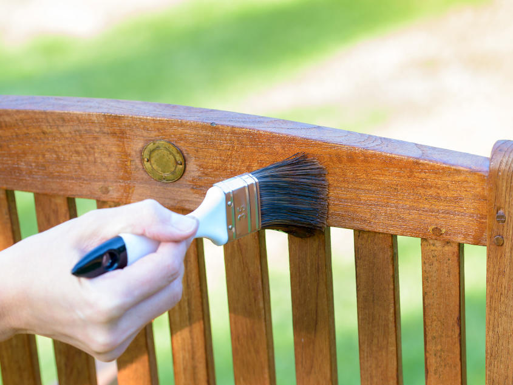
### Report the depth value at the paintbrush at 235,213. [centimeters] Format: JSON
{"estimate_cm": 87.3}

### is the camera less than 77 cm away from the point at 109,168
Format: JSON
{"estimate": false}

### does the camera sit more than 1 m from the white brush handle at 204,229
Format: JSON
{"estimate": false}

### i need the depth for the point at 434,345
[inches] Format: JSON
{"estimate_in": 35.5}

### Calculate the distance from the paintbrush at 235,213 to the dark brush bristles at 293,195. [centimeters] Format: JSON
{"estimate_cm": 5.1}

